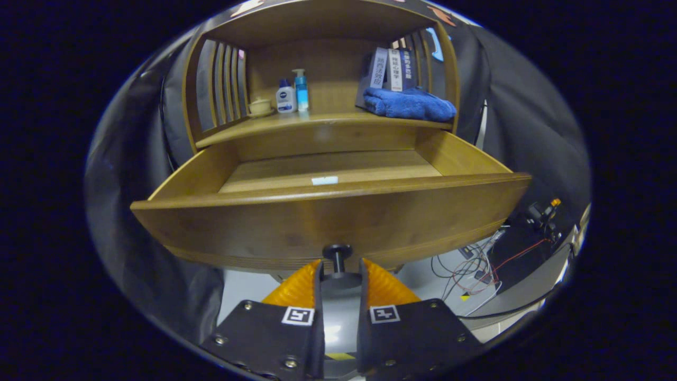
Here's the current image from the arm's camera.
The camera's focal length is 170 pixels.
### Looking at this photo, what's the depth of the point at (433, 264)?
73.2 centimeters

### Looking at this photo, what's the depth of the folded blue towel at (410, 104)?
25.8 centimeters

### Looking at this photo, what's the depth of the dark round knob at (337, 253)?
14.6 centimeters

### Looking at this photo, what's the depth of the blue pump bottle at (300, 90)?
43.2 centimeters

### Looking at this photo, what's the depth of the saucer at (260, 114)?
43.3 centimeters

### Looking at this photo, what's the depth of the drawer at (327, 222)?
12.8 centimeters

### What distance is the point at (203, 206) from the camera at?
10.8 centimeters

### Please determine how far apart the saucer at (260, 114) and the drawer at (327, 222) are.
50.0 centimeters

